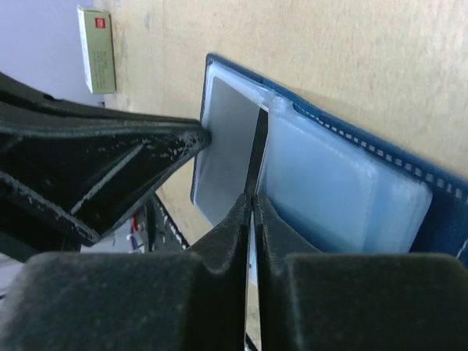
1. Is the thin dark card at column 256, row 152 less than 0.038 m from the gripper's fingertips?
yes
